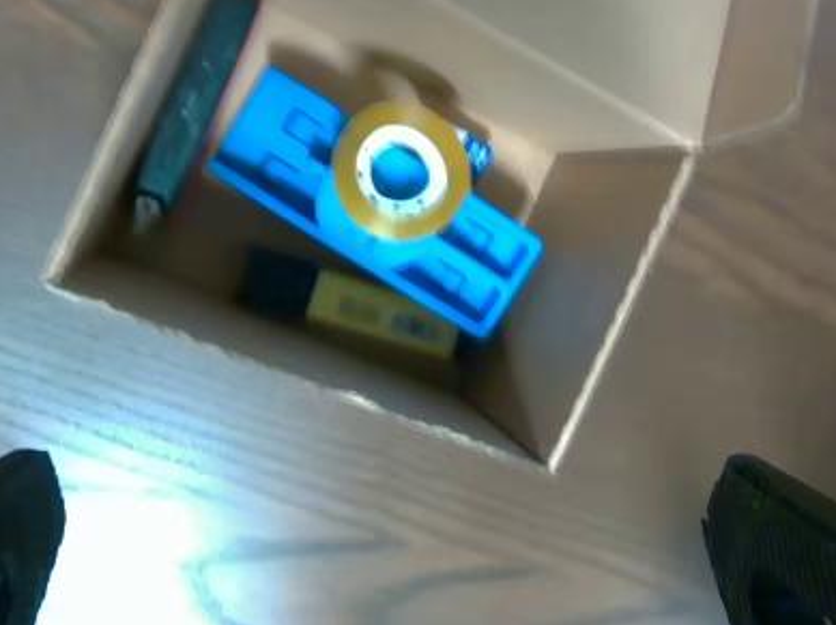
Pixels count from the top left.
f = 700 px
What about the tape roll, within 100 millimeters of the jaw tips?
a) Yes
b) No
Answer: b
